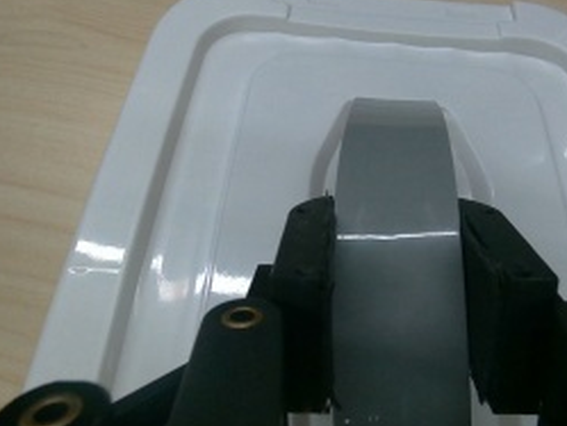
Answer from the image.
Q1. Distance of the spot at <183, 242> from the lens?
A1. 17.0 cm

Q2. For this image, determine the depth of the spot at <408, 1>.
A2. 19.4 cm

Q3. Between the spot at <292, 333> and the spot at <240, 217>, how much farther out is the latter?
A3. 9.4 cm

